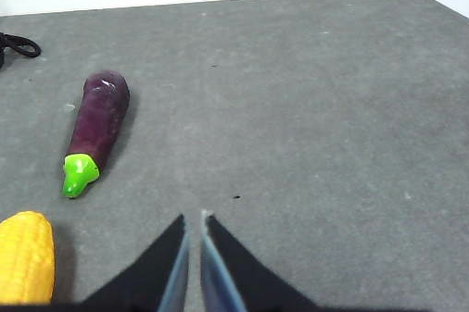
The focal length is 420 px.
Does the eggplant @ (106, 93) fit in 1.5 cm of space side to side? no
